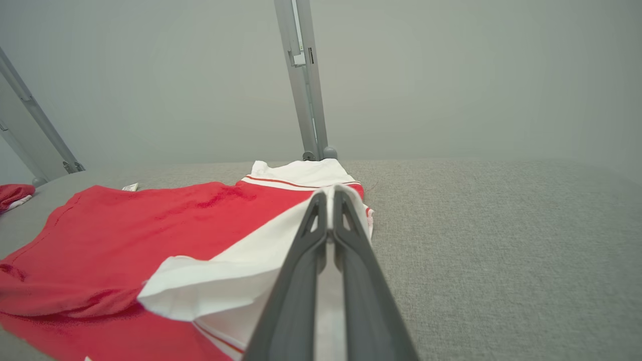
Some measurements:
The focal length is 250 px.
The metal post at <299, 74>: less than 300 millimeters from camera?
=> No
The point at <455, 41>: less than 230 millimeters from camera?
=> No
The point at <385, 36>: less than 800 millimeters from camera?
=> Yes
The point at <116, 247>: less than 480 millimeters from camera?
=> Yes
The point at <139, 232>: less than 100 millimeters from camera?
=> No
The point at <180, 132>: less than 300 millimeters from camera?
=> No
